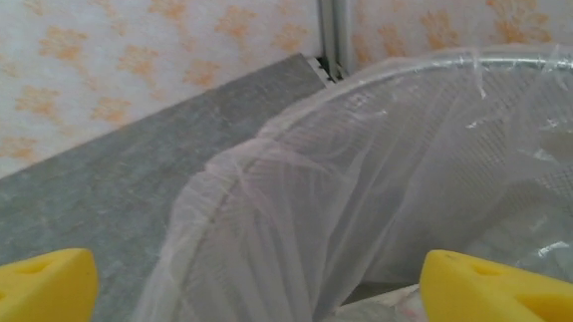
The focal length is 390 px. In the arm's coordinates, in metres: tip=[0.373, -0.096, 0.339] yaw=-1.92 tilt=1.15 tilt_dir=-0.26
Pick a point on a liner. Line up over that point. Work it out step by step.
Liner: pixel (264, 185)
Spot straight below the gripper: below the picture
Offset right in the picture ≈ -0.011 m
Offset up in the picture ≈ 0.061 m
Picture right, in the arm's axes = (cos(yaw), sin(yaw)) = (cos(-1.92), sin(-1.92)) = (-0.342, -0.940)
Picture up, in the arm's axes = (-sin(yaw), cos(yaw)) = (0.940, -0.342)
Move = offset right × picture right + offset up × picture up = -0.011 × (-0.342, -0.940) + 0.061 × (0.940, -0.342) = (0.061, -0.011) m
Target = tip + move = (0.373, -0.096) + (0.061, -0.011) = (0.434, -0.107) m
Length of the move = √(0.061² + (-0.011)²) = 0.062 m
Lined up already (within 0.02 m)? 0.062 ≥ 0.02, so no
